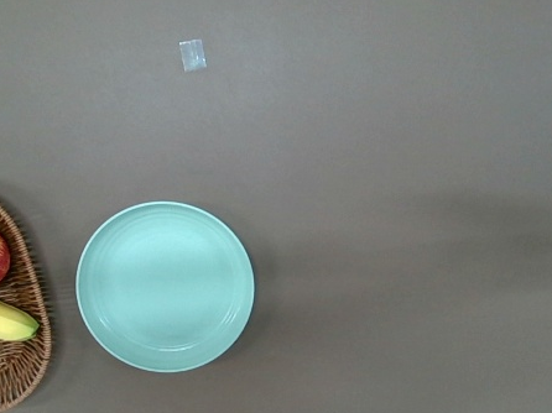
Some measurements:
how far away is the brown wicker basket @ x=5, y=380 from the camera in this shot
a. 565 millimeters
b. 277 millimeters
a
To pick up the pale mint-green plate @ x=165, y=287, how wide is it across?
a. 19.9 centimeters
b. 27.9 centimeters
a
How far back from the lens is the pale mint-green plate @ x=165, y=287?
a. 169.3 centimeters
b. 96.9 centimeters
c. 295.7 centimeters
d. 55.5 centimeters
d
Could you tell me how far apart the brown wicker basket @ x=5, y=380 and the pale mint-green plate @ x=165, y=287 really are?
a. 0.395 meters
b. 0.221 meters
b
